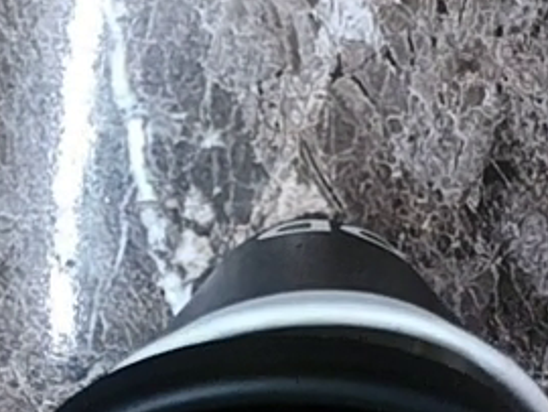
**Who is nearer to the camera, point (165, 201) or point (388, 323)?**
point (388, 323)

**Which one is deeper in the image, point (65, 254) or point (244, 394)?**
point (65, 254)

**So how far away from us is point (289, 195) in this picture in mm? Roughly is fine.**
196

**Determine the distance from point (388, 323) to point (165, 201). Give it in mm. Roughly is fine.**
120

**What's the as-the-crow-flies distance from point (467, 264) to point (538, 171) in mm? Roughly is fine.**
34

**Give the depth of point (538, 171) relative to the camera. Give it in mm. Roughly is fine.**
190

